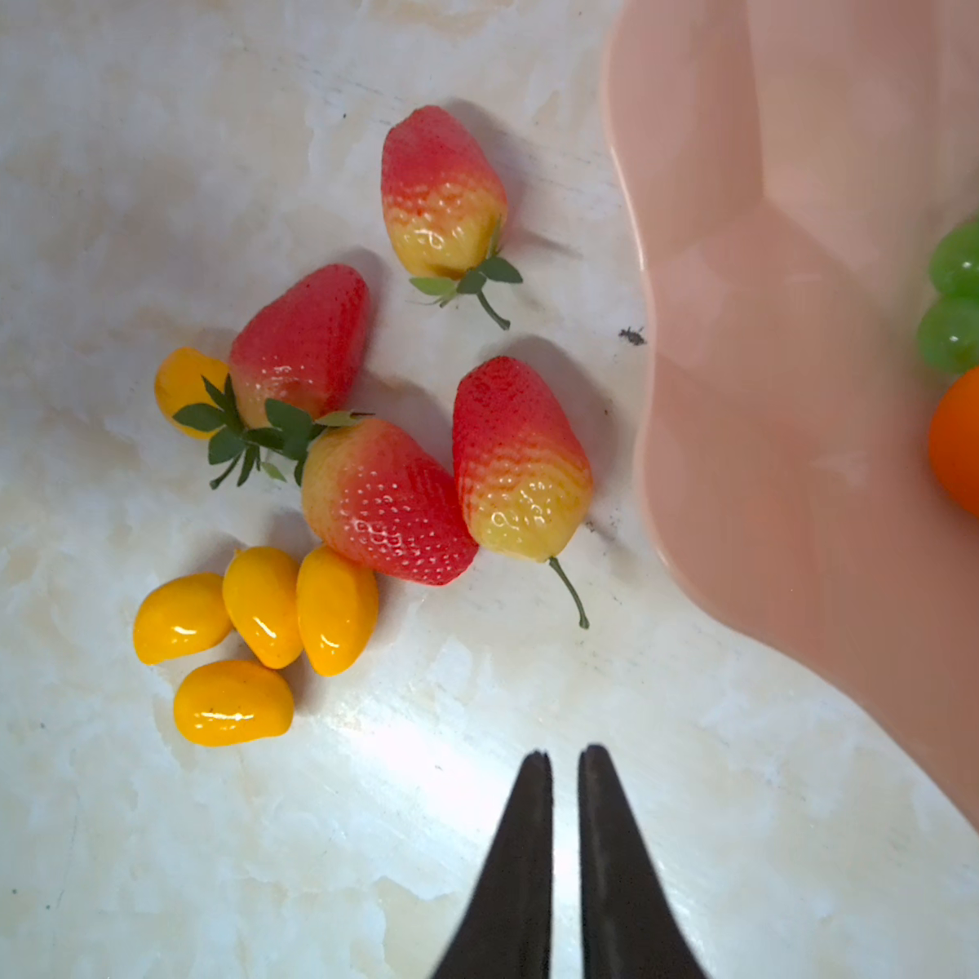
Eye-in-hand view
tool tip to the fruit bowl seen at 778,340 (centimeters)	11.4
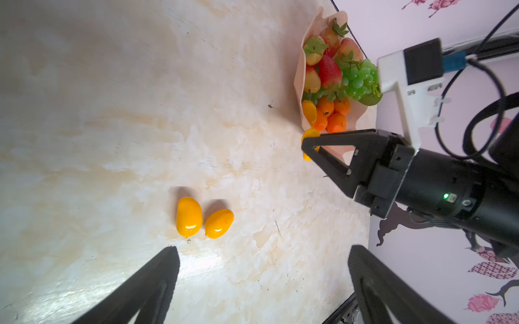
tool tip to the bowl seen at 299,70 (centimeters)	24.1
